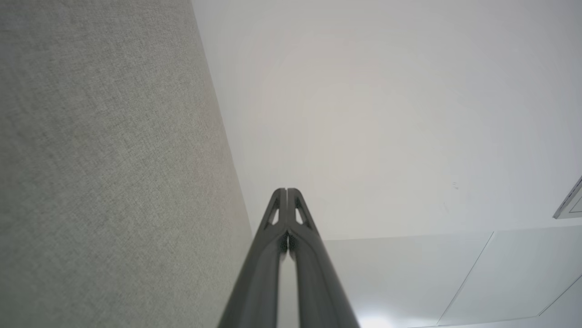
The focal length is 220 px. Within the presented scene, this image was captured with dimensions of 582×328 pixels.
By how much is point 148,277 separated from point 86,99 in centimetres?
15.0

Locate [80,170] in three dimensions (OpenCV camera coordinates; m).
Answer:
(-0.136, 0.009, 0.137)

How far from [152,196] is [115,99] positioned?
0.087 metres

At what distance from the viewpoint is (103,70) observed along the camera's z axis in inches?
6.25

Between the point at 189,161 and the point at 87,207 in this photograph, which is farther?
the point at 189,161

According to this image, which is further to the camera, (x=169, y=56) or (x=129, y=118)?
(x=169, y=56)

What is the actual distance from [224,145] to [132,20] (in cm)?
23.0

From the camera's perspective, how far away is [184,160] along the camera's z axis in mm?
252

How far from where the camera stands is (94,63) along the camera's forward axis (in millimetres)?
152

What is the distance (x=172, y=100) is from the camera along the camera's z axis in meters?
0.242

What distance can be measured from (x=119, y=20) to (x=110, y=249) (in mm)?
181

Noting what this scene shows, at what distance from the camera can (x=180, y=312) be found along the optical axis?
227 millimetres

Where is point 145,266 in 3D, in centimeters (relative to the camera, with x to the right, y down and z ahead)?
(-12.4, 9.4, 18.4)

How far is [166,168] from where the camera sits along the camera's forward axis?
0.219m

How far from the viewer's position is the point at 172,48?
25.1 centimetres

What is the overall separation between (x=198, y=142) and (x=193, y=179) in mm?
51

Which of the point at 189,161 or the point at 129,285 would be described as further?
the point at 189,161

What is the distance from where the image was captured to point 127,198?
0.172 m

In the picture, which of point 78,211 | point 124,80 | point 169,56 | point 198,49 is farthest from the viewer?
point 198,49

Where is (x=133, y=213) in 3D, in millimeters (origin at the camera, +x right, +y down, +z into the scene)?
(-127, 46, 175)

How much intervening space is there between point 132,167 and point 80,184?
0.142 ft

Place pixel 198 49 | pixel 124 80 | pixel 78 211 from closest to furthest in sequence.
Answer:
pixel 78 211
pixel 124 80
pixel 198 49

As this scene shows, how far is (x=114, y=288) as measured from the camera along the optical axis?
155 mm
